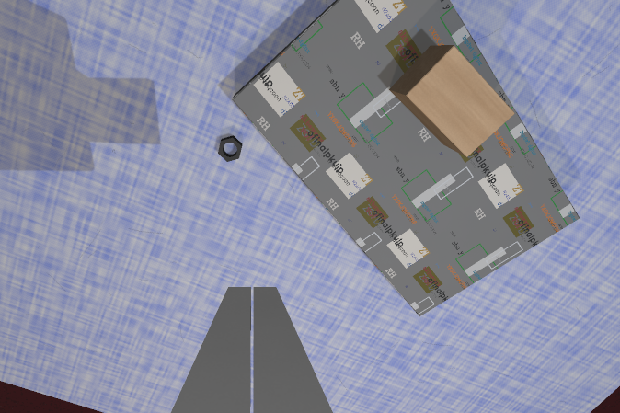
- lateral delta fingertips to the block at pixel (452, 98)
- 11.1 centimeters right to line up with the block at pixel (452, 98).
- How much must you move, and which ways, to put your fingers on the nut at pixel (224, 154)?
- The move is 2.0 centimeters left, 0.8 centimeters up and 15.9 centimeters forward.
- How far is the box at pixel (394, 158) in front of your fingers, counting only the gripper's forward direction?
- 13.4 centimeters in the pointing direction.
- how far to the point at (109, 279) from the fingertips
- Distance is 23.1 centimeters.
- From the jaws, how far left or right is the box at pixel (394, 158)?
- Just about 9.6 centimeters right.
- The point at (13, 256) is on the left or the right of the end effector?
- Left, that's it.
- Teleop check: in the wrist view, should I jog up or down to line up with the block at pixel (452, 98), and how far?
- Nudge it 5.6 centimeters up.
